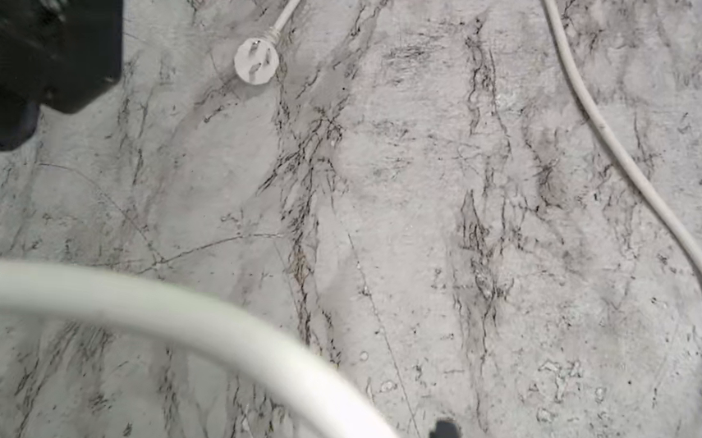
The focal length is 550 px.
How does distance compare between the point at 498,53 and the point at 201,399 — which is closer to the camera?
the point at 201,399

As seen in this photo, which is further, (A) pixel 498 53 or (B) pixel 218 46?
(B) pixel 218 46

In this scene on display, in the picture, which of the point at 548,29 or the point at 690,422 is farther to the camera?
the point at 548,29

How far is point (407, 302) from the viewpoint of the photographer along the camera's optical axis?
13.68 inches

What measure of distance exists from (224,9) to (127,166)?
0.154 metres

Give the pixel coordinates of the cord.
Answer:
(649,194)

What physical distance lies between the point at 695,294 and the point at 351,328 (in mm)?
199

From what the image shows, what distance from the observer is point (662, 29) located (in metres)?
0.361

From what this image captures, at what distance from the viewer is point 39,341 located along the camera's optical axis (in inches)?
16.20

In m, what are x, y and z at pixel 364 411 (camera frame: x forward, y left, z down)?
(0.077, -0.002, 0.023)

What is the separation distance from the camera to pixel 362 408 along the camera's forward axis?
7.7 cm

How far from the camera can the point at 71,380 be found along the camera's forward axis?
393 mm

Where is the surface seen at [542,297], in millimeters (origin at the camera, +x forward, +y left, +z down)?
(325, -114, 42)

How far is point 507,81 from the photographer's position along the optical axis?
0.381 meters

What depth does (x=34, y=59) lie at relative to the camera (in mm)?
95

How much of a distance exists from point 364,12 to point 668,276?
28.7cm

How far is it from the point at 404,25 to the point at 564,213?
0.621ft

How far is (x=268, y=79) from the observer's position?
17.22 inches
